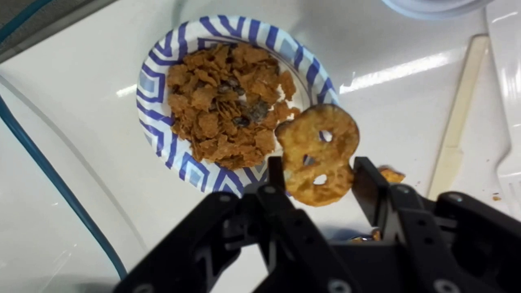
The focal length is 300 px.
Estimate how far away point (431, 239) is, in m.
0.090
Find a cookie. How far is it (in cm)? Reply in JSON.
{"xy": [319, 150], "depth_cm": 15.8}
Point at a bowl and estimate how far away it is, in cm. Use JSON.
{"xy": [152, 81], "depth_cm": 21.0}
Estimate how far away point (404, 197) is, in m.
0.122
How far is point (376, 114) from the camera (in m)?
0.228
